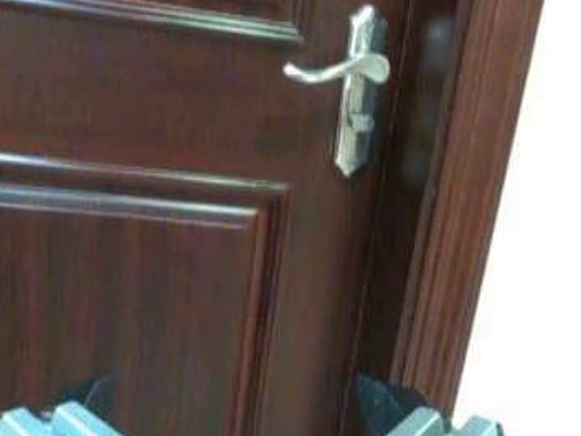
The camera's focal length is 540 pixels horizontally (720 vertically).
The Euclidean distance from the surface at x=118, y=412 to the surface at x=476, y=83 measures 50.3 centimetres.
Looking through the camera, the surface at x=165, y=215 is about 61.6 centimetres away.
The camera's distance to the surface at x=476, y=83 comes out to 55.2 centimetres.
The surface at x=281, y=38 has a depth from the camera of 60.5 centimetres.
